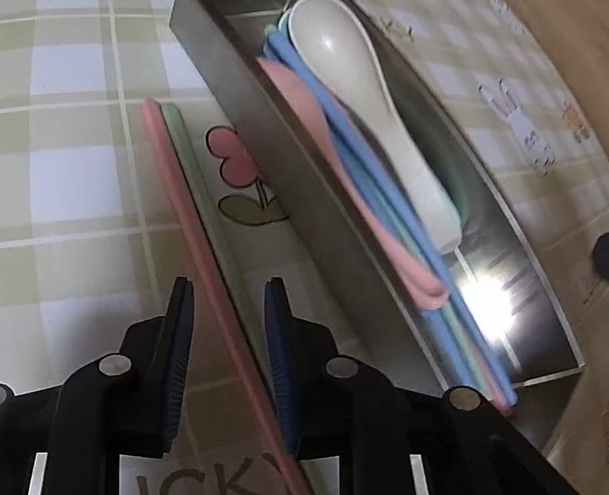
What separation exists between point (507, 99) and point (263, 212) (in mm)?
285

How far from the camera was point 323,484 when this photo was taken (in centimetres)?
14.3

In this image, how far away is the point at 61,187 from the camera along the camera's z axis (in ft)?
0.443

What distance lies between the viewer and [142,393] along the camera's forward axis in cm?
7.4

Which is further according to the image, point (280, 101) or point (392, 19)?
point (392, 19)

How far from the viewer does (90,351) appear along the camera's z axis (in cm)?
12.2

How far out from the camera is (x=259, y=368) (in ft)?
0.483

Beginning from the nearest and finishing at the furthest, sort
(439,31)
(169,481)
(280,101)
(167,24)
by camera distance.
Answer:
1. (169,481)
2. (280,101)
3. (167,24)
4. (439,31)

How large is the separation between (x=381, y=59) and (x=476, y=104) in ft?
0.450

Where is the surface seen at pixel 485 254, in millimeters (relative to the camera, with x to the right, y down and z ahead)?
(95, 6, 200)

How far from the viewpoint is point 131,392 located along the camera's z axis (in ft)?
0.240

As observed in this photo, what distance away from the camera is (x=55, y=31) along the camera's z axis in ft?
0.505

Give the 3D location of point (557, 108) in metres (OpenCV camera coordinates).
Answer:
(0.304, -0.143, 0.396)

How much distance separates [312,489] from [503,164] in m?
0.248

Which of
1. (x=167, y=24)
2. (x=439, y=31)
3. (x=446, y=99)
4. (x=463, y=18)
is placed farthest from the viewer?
(x=463, y=18)

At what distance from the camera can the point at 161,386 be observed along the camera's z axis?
0.251ft

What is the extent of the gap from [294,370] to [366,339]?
0.087 meters

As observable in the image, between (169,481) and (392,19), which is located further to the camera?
(392,19)

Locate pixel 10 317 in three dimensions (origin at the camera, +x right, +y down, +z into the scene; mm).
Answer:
(-97, 28, 112)

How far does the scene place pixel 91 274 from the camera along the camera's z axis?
0.429 ft

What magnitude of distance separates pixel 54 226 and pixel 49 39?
101 millimetres

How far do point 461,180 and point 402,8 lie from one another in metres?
0.204

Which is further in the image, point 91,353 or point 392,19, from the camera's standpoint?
point 392,19
